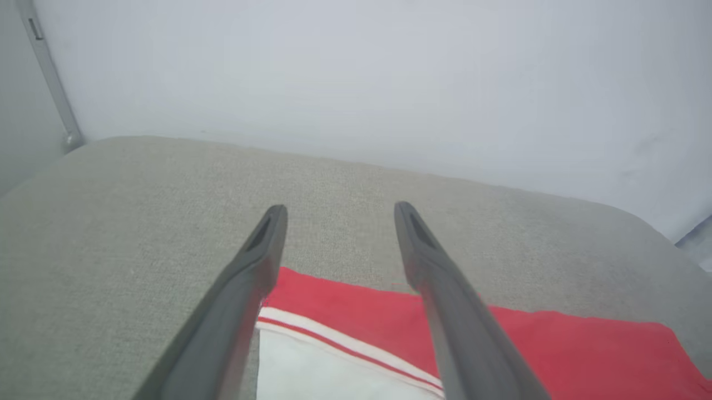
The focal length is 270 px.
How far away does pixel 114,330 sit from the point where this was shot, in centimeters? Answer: 20.0 centimeters.
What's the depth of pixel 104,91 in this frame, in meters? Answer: 0.552 meters.
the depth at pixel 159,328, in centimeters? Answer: 20.7 centimeters.
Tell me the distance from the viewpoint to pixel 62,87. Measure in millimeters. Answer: 540 millimeters.
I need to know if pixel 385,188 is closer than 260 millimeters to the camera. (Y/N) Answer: N.
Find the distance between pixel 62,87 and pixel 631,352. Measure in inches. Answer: 40.1 inches.
